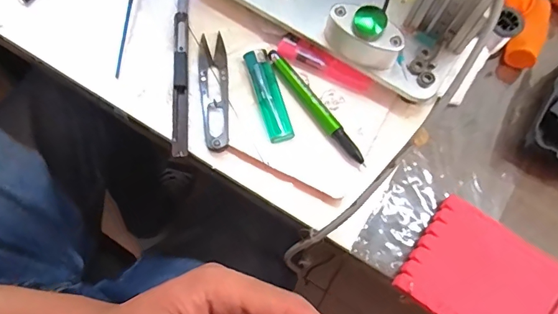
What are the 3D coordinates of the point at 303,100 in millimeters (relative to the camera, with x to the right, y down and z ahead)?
(18, -43, 350)

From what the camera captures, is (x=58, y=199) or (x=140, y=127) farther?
(x=58, y=199)

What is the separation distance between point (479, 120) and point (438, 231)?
0.350 feet

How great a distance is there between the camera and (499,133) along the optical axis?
36.2 centimetres

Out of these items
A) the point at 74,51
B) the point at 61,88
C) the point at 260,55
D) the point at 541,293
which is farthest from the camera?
the point at 61,88

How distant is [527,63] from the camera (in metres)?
0.37

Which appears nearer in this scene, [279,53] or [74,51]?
[279,53]

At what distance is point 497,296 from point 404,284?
0.208 feet

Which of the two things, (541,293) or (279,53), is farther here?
(279,53)

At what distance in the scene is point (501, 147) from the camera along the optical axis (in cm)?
35.8

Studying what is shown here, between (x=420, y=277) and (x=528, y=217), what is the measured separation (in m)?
0.10

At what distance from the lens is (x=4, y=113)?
18.36 inches

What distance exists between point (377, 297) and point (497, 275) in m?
0.70

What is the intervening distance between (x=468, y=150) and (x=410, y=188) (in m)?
0.06

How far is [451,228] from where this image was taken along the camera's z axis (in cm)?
31.4

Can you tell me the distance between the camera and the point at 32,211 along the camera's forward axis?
418mm

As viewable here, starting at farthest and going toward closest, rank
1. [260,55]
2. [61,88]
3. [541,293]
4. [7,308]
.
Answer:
[61,88]
[260,55]
[541,293]
[7,308]

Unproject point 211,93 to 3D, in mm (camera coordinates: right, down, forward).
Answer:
(-54, -49, 350)

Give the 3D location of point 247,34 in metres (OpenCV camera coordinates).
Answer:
(-0.027, -0.099, 0.368)

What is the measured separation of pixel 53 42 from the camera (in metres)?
0.40

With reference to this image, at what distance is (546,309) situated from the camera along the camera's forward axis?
0.30m

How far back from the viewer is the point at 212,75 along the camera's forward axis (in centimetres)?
35.6

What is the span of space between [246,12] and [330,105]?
4.06 inches
